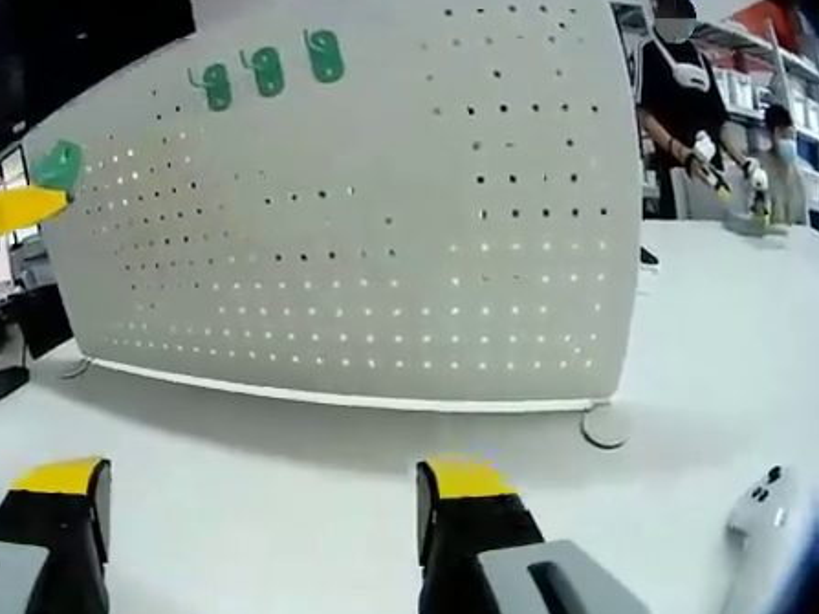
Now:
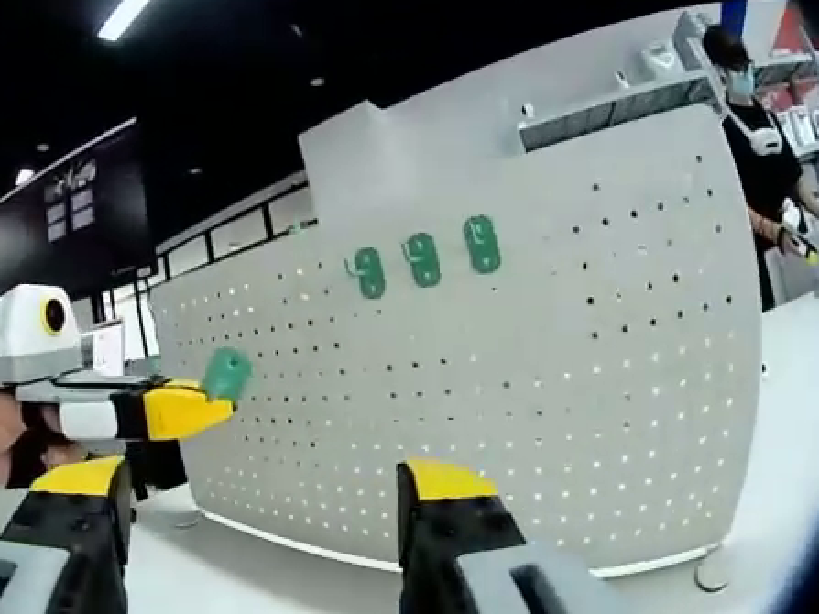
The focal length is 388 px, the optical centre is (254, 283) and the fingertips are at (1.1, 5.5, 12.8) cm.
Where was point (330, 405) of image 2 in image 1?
[186, 221]
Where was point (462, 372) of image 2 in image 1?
[309, 178]
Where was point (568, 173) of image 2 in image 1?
out of view
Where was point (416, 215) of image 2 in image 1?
[262, 32]
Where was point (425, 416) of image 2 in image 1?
[279, 223]
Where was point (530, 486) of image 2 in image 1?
[387, 299]
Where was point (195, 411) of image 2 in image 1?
[31, 202]
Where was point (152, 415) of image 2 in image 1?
out of view
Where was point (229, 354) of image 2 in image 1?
[63, 148]
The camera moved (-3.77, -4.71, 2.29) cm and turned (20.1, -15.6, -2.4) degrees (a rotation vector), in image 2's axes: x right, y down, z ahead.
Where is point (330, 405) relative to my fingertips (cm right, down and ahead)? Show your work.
Match in image 1: (186, 221)
Lens distortion: too large to triangulate
Estimated depth ≈ 36.7 cm
Right of the camera ≈ 7.5 cm
Down from the camera ≈ 12.2 cm
Offset = (right, down, depth) - fingertips = (7.5, 12.2, 36.7) - (1.1, 5.5, 12.8) = (6.4, 6.7, 23.9) cm
Would closing now pinch that exact spot? no
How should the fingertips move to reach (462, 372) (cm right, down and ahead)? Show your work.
Match in image 1: (309, 178)
Lens distortion: too large to triangulate
Estimated depth ≈ 27.5 cm
Right of the camera ≈ 16.7 cm
Down from the camera ≈ 7.2 cm
Offset = (right, down, depth) - fingertips = (16.7, 7.2, 27.5) - (1.1, 5.5, 12.8) = (15.6, 1.7, 14.7) cm
Would closing now pinch that exact spot? no
